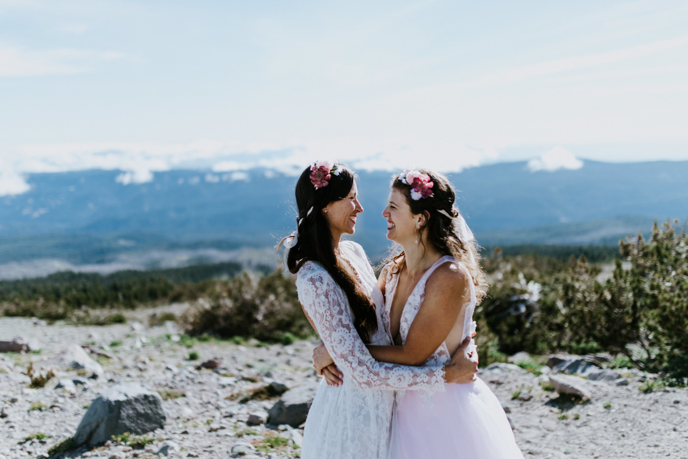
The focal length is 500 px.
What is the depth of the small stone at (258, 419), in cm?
621.1
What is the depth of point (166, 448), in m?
5.25
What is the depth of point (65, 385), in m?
7.35
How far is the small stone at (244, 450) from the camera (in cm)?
530.5
